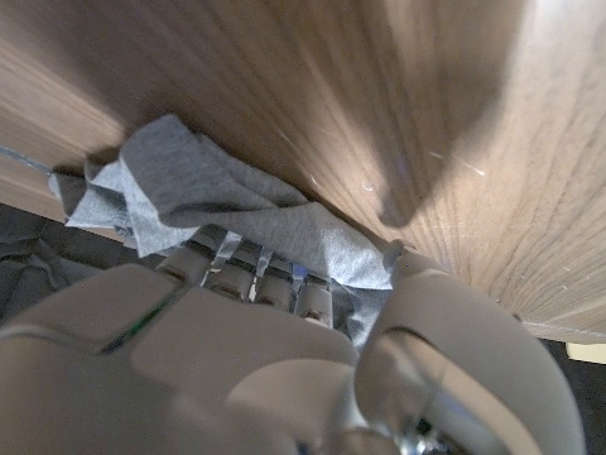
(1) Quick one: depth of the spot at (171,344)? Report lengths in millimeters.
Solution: 59
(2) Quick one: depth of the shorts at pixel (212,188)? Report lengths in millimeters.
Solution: 105
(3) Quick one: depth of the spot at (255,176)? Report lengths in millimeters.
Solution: 108
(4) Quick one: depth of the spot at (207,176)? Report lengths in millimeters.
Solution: 102
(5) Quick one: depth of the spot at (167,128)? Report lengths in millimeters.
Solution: 95
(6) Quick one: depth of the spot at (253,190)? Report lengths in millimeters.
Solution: 110
